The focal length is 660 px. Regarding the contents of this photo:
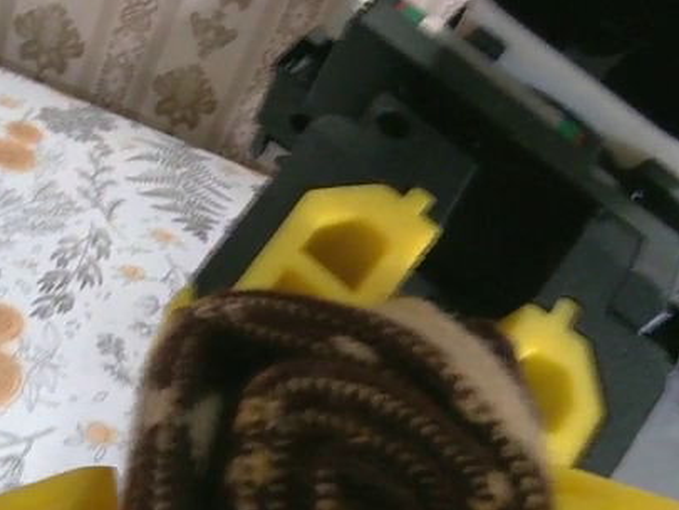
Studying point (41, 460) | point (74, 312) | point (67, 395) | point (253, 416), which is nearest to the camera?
point (253, 416)

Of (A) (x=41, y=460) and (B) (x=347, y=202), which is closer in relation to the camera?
(B) (x=347, y=202)

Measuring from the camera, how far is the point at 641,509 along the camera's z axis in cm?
7.5

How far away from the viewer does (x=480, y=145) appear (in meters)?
0.114

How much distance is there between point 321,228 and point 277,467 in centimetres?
4.5

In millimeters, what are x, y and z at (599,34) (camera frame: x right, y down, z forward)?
(39, -33, 101)

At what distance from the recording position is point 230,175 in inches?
24.50

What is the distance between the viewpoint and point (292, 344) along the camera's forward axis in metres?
0.067

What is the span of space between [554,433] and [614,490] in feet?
0.072

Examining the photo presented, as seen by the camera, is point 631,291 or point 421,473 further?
point 631,291

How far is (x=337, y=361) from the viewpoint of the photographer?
6.5 cm

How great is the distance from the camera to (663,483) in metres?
0.571

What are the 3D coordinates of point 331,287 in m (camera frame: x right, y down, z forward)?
(-0.001, 0.005, 0.098)

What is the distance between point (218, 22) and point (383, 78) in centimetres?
54.8

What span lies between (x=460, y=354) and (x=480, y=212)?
55 mm

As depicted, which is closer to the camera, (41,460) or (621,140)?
(621,140)

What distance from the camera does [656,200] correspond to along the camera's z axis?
122mm

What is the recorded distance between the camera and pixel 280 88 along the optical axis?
0.133m

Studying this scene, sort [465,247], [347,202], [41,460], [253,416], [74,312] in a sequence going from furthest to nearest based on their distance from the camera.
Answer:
[74,312]
[41,460]
[465,247]
[347,202]
[253,416]

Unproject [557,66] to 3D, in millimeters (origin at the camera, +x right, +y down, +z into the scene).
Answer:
(40, -35, 124)

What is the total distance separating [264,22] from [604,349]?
1.885ft

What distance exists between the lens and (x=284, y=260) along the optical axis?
9.6 centimetres

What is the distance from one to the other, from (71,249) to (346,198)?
37.6 centimetres
